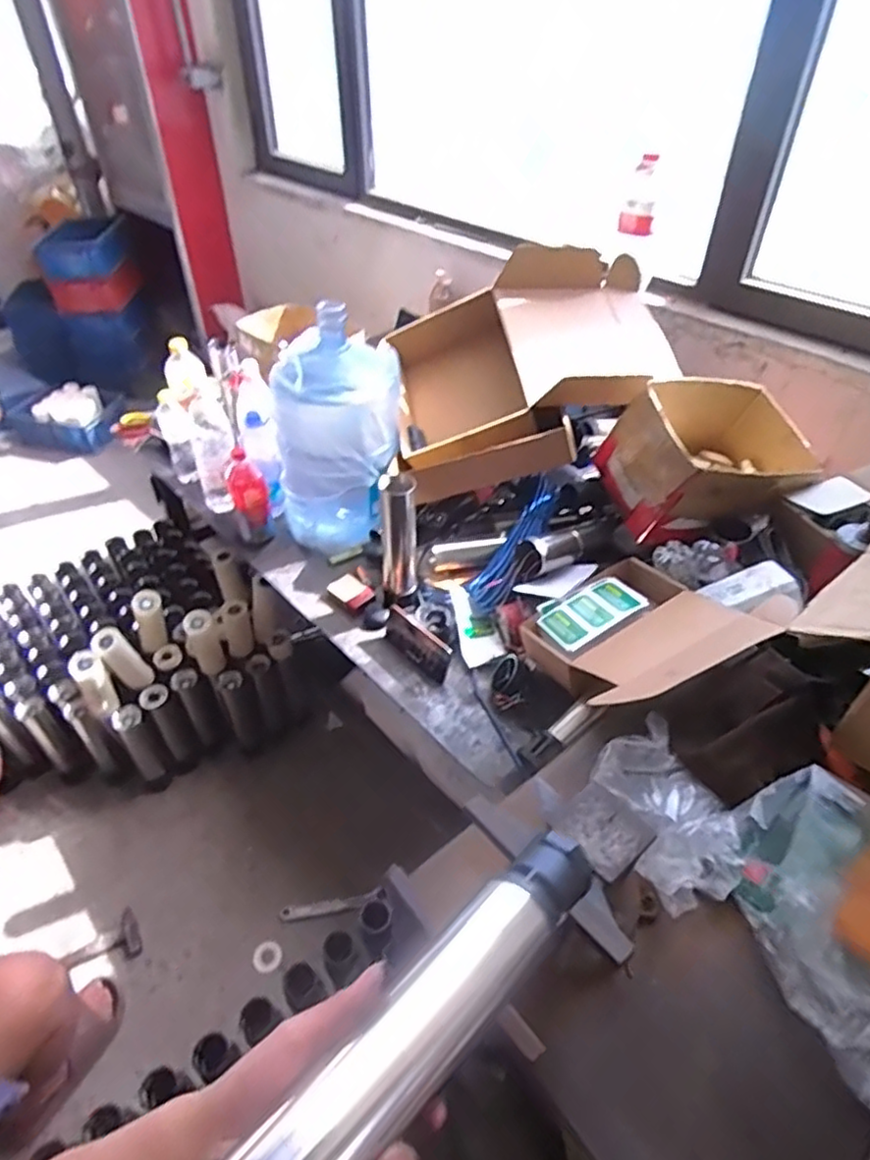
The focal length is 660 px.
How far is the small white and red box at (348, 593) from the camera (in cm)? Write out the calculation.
Edges: (333, 581), (365, 606)
True size ≈ 8.3 cm
Apparent size = √((365 - 333)² + (606 - 581)²) = 41 px
Depth = focal length × true size / apparent size = 660 × 8.3 / 41 = 133.6 cm
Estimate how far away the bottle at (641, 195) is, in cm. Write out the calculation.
Edges: (646, 153), (633, 237)
True size ≈ 20.3 cm
Apparent size = √((646 - 633)² + (237 - 153)²) = 85 px
Depth = focal length × true size / apparent size = 660 × 20.3 / 85 = 157.6 cm
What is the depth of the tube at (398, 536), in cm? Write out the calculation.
Edges: (398, 472), (399, 600)
True size ≈ 24.2 cm
Apparent size = √((399 - 398)² + (600 - 472)²) = 128 px
Depth = focal length × true size / apparent size = 660 × 24.2 / 128 = 124.8 cm
